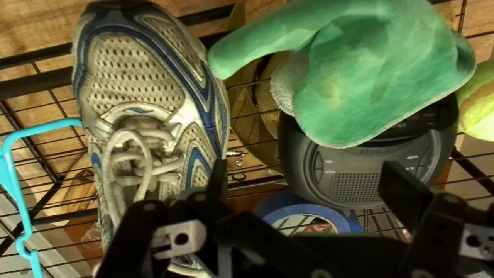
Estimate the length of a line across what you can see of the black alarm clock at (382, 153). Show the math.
Real span ~ 15.4 cm
Opposite edges: (281, 165), (453, 146)
Span in the image = sqrt((453 - 281)**2 + (165 - 146)**2) = 173 px
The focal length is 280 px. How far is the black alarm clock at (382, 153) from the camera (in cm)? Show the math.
Distance = focal length * real span / span in the image = 280 * 15.4 / 173 = 24.9 cm
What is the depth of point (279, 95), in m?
0.216
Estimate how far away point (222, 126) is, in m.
0.224
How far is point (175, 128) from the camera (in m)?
0.195
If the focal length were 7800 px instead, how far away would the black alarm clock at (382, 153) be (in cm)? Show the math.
Distance = focal length * real span / span in the image = 7800 * 15.4 / 173 = 694.3 cm
